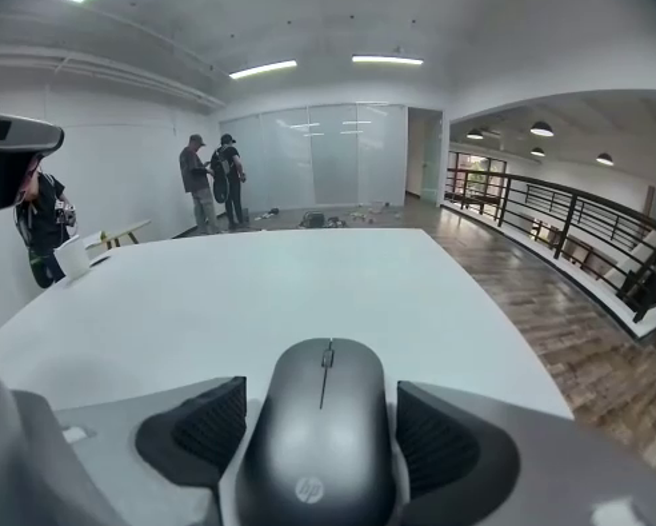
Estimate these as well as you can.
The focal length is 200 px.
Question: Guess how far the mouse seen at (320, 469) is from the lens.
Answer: 0.05 metres.

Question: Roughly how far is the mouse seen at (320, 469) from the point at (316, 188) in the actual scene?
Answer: 4.92 metres.

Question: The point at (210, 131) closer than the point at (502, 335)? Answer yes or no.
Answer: No.

